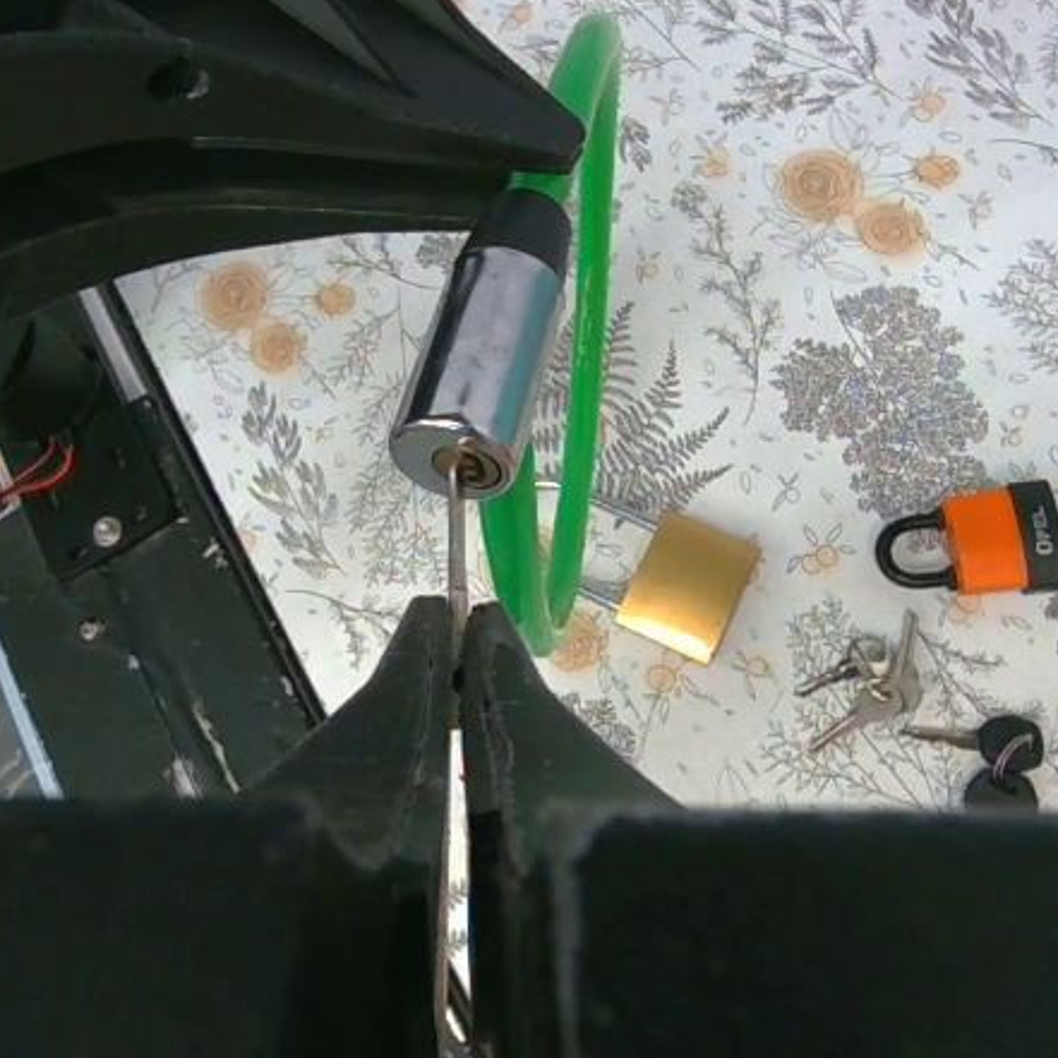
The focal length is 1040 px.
Question: Find the true width of the cylinder near (469, 399). (in inches)
Answer: 0.8

Question: Distance from the padlock near (999, 524) to the cylinder near (469, 399)? (in inches)
Answer: 13.7

Question: Guess how far the cylinder near (469, 399) is from the lens. (in inches)
Answer: 6.4

